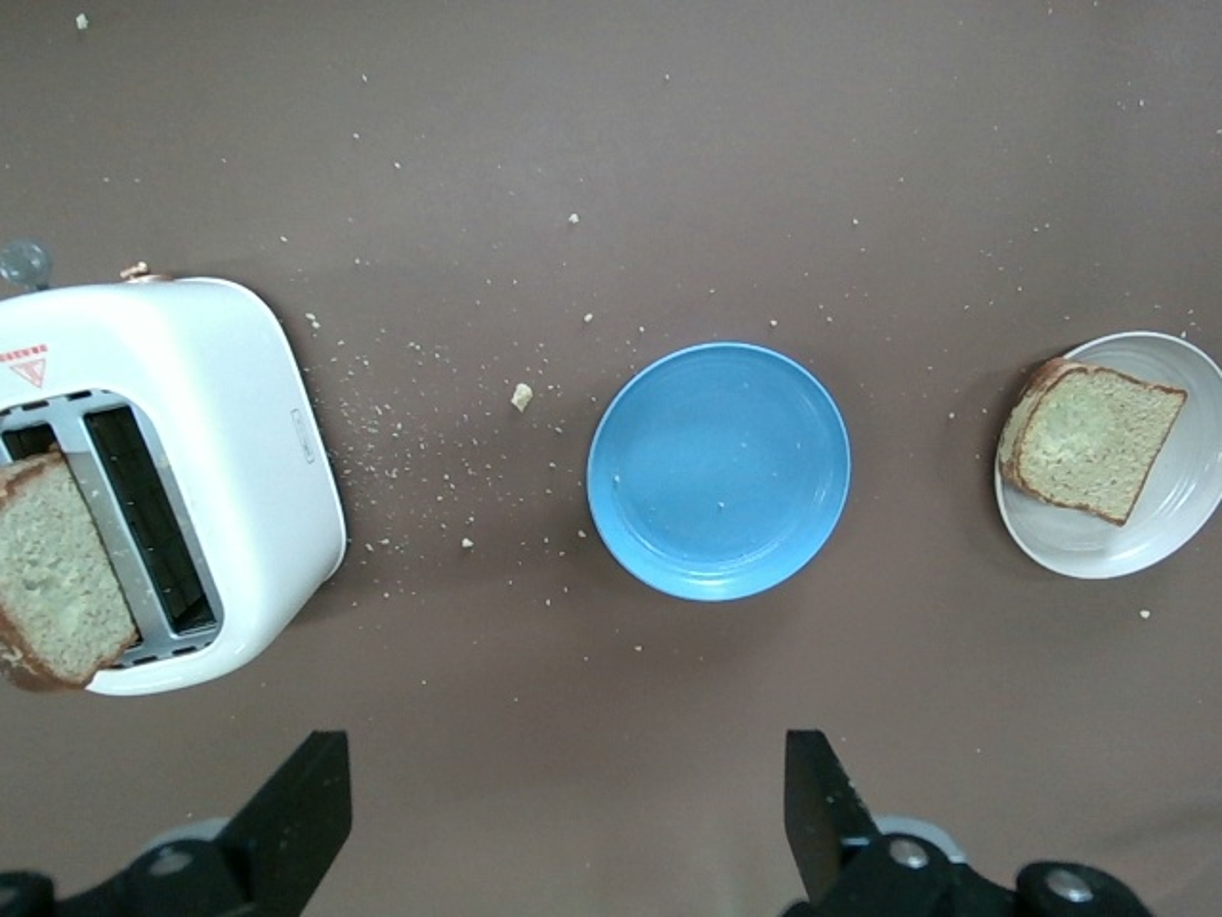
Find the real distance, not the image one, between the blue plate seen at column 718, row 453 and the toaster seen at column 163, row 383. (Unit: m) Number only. 0.363
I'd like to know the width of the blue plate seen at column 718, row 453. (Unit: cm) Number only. 19.5
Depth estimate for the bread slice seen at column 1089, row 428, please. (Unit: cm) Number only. 55.1
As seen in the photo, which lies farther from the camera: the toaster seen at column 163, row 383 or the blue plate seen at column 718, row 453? blue plate
